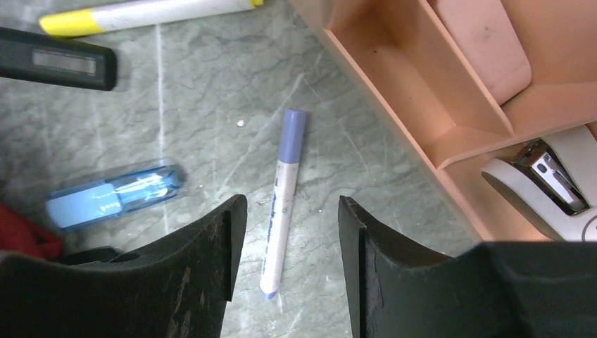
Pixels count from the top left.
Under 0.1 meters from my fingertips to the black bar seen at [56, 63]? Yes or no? no
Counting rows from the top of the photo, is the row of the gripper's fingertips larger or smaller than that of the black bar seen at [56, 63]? larger
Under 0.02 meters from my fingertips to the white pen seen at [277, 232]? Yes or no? no
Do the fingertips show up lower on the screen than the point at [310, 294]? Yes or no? no
